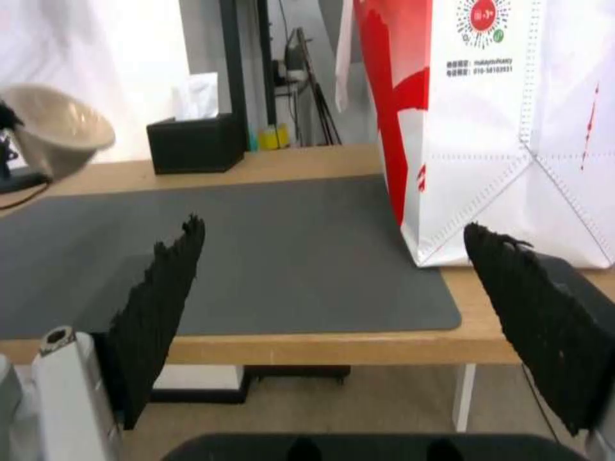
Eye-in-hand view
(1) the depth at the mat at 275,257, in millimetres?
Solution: 423
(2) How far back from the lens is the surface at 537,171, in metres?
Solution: 0.310
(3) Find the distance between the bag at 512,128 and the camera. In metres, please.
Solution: 0.306
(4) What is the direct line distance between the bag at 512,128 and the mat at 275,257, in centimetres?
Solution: 29.1
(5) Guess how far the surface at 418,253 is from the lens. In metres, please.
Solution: 0.358
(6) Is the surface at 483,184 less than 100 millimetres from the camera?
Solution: nope
